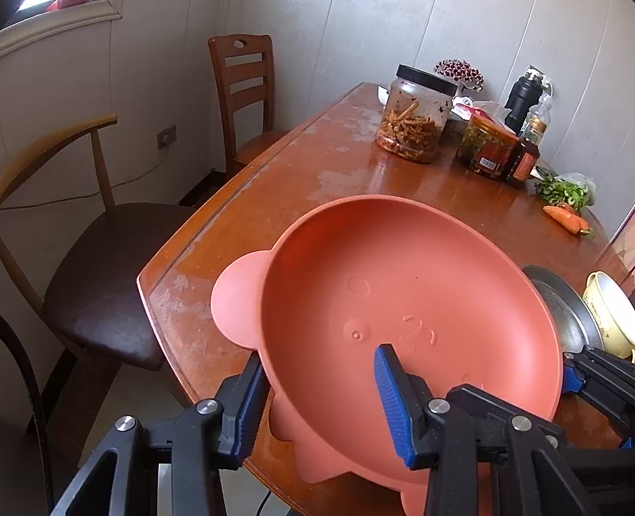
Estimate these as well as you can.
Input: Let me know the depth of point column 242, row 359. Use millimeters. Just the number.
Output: 147
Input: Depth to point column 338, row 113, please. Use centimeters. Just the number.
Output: 52.4
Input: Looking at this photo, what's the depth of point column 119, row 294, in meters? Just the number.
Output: 0.502
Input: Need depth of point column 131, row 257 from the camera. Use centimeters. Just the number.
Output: 57.3
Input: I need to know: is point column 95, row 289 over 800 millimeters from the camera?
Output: No
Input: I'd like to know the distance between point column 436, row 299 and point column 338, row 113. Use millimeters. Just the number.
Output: 493
